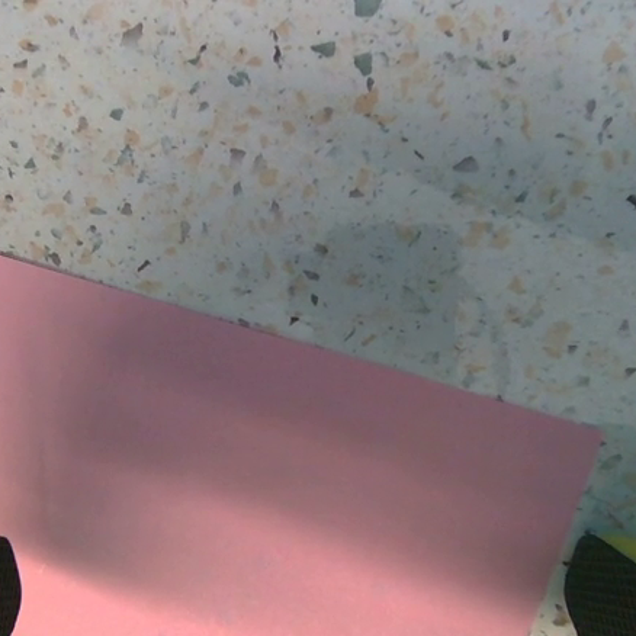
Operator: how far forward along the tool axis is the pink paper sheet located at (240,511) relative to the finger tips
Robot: 10mm
